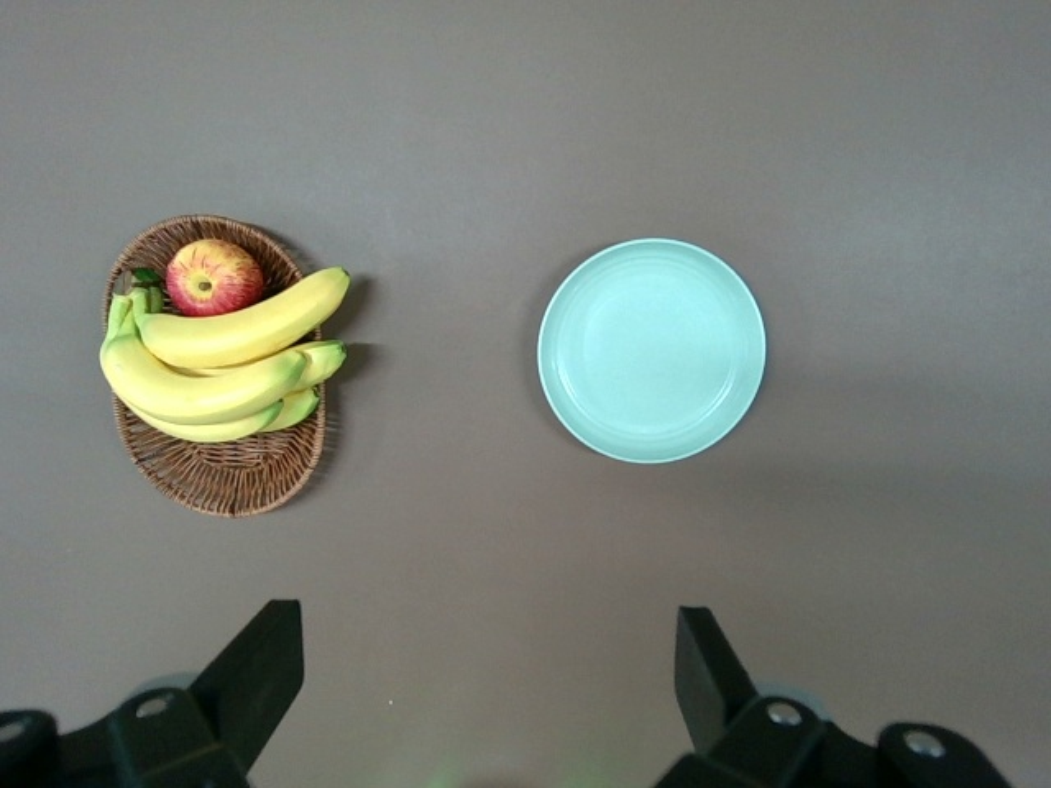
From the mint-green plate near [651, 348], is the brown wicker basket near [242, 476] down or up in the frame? down
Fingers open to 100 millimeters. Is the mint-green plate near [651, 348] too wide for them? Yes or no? Yes
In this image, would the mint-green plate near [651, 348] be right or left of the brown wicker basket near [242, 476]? right
